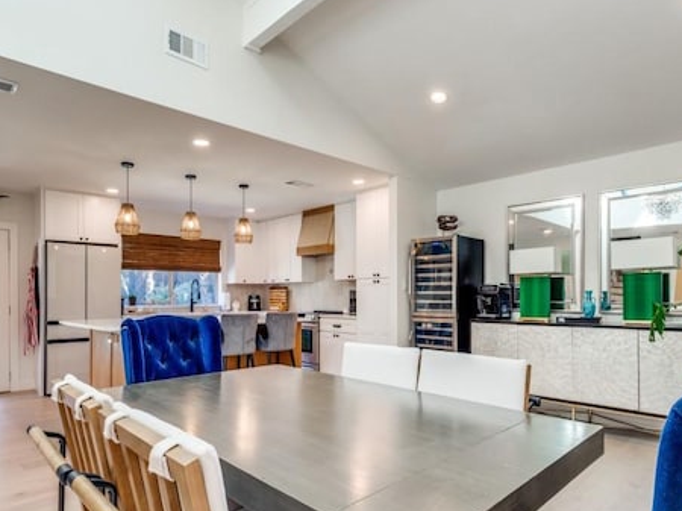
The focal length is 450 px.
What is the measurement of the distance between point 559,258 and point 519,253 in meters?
0.38

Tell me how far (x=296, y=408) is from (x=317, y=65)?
3178mm

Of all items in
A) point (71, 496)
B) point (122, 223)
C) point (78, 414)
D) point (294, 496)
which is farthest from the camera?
point (122, 223)

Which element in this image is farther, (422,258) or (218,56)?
(422,258)

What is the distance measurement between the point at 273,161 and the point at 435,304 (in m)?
2.22

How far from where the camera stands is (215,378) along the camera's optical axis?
7.37 ft

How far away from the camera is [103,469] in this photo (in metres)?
1.13

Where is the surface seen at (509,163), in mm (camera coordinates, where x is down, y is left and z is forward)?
(-916, -1692, 4743)

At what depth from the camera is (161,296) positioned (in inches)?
260

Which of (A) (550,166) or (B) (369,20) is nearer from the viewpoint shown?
(B) (369,20)

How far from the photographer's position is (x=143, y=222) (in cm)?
630

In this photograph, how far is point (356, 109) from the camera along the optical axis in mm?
4343

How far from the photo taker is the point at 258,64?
143 inches

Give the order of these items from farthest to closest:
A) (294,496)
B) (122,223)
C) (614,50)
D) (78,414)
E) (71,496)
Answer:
(122,223) > (614,50) > (71,496) > (78,414) > (294,496)

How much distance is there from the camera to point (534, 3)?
310 cm

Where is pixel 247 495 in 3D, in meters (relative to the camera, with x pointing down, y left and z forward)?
(0.59, 0.23, 1.05)

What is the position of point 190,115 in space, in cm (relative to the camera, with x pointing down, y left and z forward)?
(-98, 107, 320)

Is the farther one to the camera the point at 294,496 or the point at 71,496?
the point at 71,496

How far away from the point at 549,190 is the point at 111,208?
16.6ft

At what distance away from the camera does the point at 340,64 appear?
3.88 m

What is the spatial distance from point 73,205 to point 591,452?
5659 mm

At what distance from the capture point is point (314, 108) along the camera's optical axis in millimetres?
4031

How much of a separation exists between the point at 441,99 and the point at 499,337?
2.27 metres
